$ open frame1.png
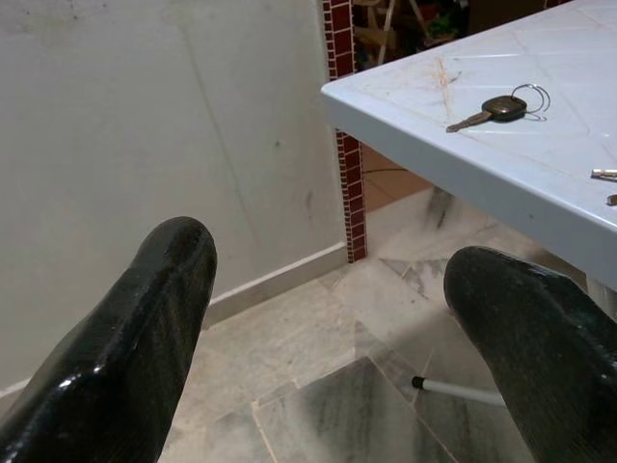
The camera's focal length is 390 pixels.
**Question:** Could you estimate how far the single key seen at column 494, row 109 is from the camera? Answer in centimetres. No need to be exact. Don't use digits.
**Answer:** thirty-seven centimetres

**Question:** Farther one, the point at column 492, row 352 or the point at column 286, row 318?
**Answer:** the point at column 286, row 318

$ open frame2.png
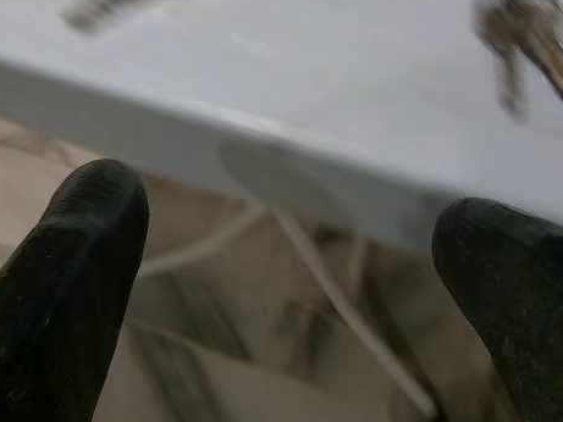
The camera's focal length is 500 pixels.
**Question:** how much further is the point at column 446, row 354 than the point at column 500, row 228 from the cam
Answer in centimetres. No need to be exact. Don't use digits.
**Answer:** seventy-eight centimetres

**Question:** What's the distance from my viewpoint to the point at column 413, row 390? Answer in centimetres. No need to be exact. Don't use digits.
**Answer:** eighty-one centimetres

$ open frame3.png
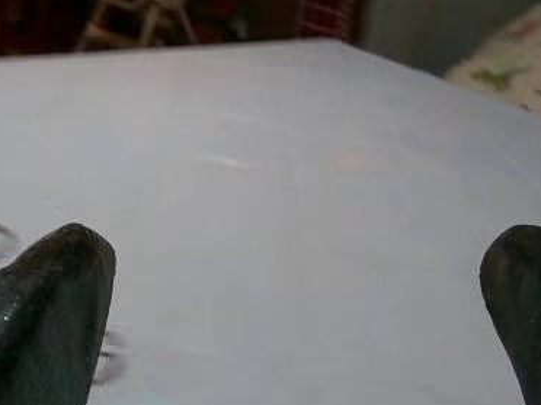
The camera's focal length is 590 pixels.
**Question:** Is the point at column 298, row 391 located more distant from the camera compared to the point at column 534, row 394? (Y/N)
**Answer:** Y

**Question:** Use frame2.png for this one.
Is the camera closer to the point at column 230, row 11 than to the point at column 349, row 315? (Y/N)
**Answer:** Y

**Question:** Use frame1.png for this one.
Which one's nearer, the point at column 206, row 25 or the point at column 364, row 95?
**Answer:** the point at column 364, row 95

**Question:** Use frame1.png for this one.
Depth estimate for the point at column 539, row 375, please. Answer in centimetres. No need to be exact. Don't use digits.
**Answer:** seven centimetres

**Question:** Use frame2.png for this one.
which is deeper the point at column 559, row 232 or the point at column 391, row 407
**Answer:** the point at column 391, row 407

